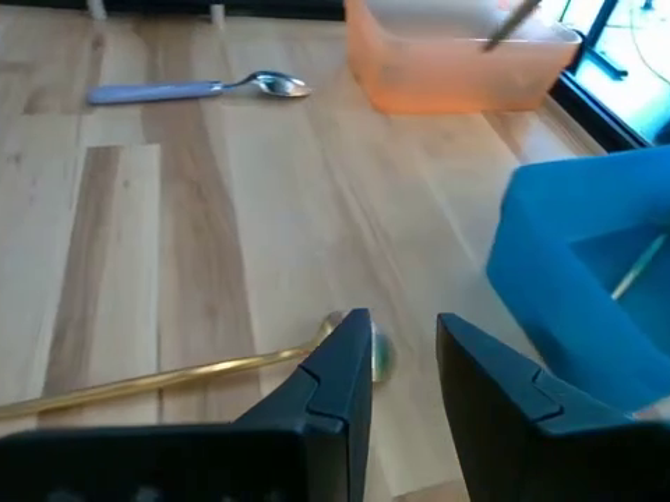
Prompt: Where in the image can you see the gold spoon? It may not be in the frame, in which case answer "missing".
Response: 644,262

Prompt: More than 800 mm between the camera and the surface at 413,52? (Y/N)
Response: N

